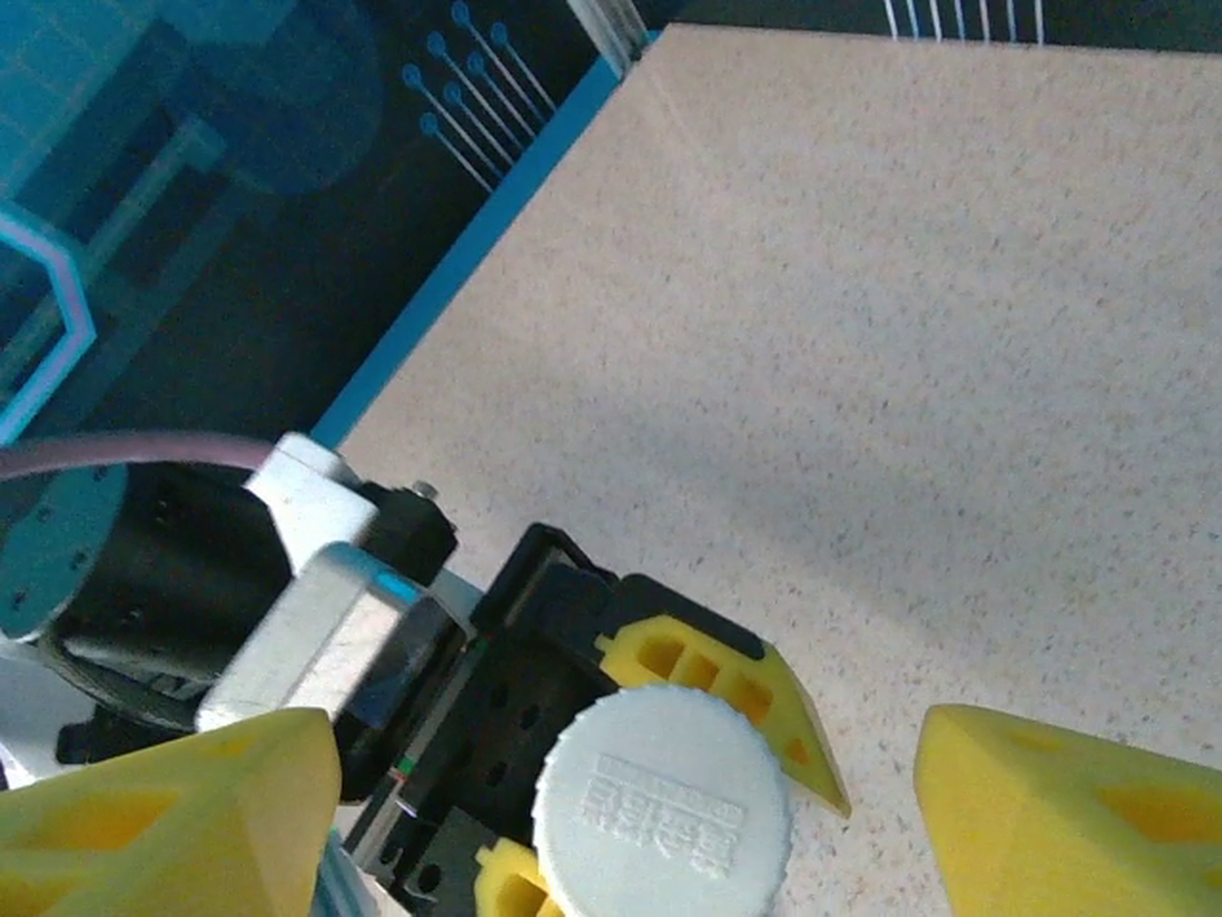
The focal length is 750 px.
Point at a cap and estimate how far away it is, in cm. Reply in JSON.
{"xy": [663, 805], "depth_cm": 11.7}
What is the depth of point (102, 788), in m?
0.07
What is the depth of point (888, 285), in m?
0.47
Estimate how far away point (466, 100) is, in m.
0.72
